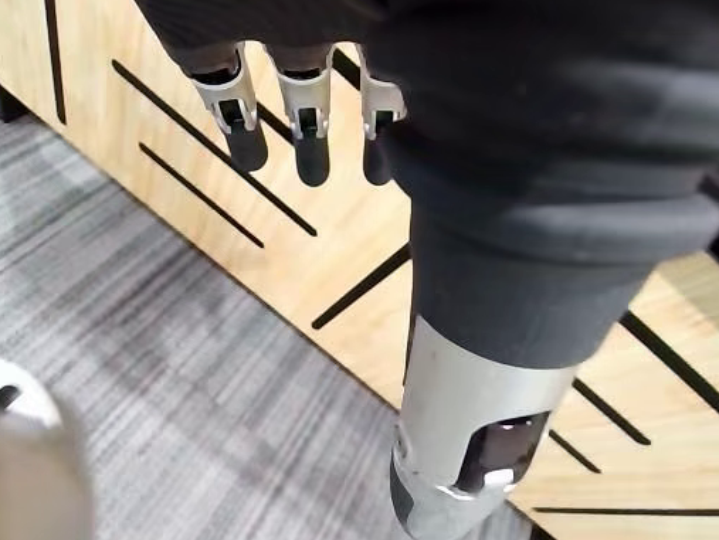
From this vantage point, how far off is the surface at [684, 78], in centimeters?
About 4.3 centimeters.

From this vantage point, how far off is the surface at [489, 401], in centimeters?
About 6.9 centimeters.

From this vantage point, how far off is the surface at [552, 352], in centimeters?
About 6.4 centimeters.

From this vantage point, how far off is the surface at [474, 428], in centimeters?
About 7.2 centimeters.

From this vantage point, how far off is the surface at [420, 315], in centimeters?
About 7.4 centimeters.

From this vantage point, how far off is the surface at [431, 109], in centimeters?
About 5.6 centimeters.

